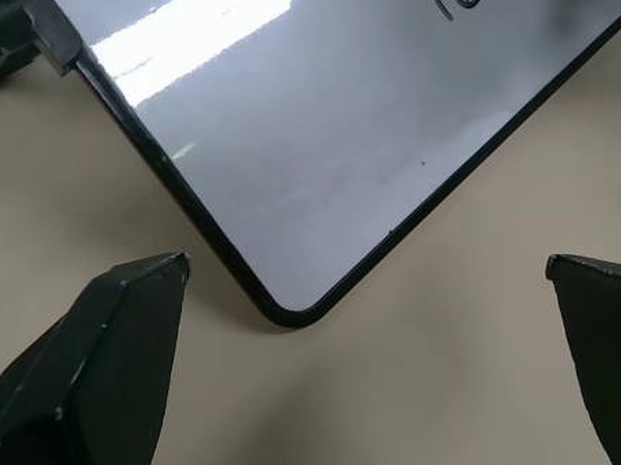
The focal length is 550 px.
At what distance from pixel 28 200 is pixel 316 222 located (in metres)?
0.082

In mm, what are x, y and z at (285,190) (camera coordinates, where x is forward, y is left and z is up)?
(136, 6, 10)

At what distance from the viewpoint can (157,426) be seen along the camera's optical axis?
0.087 meters

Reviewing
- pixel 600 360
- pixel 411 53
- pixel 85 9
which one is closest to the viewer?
pixel 600 360

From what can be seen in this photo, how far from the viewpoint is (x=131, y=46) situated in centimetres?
11.9

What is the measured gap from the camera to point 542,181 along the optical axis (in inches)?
6.86

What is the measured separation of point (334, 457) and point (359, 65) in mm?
98

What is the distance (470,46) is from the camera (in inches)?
6.38

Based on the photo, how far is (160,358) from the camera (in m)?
0.088

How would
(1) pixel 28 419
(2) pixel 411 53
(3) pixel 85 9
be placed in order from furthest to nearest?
(2) pixel 411 53
(3) pixel 85 9
(1) pixel 28 419

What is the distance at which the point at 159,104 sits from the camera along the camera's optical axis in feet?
0.401

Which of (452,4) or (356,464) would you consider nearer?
(356,464)

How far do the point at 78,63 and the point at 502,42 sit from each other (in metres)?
0.124

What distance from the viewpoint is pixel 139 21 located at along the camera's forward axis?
12.0 cm

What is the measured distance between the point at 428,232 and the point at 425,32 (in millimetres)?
58

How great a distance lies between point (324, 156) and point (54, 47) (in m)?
0.065

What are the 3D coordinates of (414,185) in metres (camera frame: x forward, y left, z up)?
(0.154, -0.029, 0.013)

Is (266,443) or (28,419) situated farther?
(266,443)

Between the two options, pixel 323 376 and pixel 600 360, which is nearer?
pixel 600 360

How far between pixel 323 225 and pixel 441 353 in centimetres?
4.6

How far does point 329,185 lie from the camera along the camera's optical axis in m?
0.142

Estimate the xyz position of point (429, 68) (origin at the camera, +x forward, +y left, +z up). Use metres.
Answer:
(0.155, -0.034, 0.047)

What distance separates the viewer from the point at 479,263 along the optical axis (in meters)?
0.159
